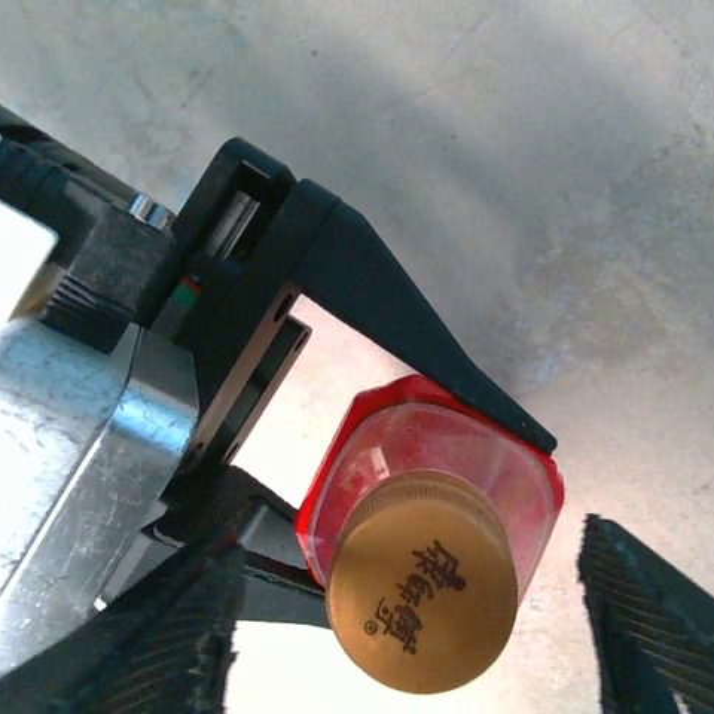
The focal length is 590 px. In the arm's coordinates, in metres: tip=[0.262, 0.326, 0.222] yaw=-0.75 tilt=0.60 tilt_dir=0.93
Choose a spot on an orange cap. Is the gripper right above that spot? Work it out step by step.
Orange cap: pixel (420, 600)
Where the gripper would land: (412, 552)
Gap right in the picture ≈ 0.002 m
Gap up in the picture ≈ -0.005 m
Picture right, in the arm's axes = (cos(yaw), sin(yaw)) = (cos(-0.75), sin(-0.75)) = (0.732, -0.682)
Picture up, in the arm's axes = (-sin(yaw), cos(yaw)) = (0.682, 0.732)
Move = gap right × picture right + gap up × picture up = 0.002 × (0.732, -0.682) + (-0.005) × (0.682, 0.732) = (-0.002, -0.005) m
Target = tip + move = (0.262, 0.326) + (-0.002, -0.005) = (0.260, 0.321) m
Distance to move = √((-0.002)² + (-0.005)²) = 0.005 m
Lined up (within 0.02 m)? 0.005 < 0.02, so yes
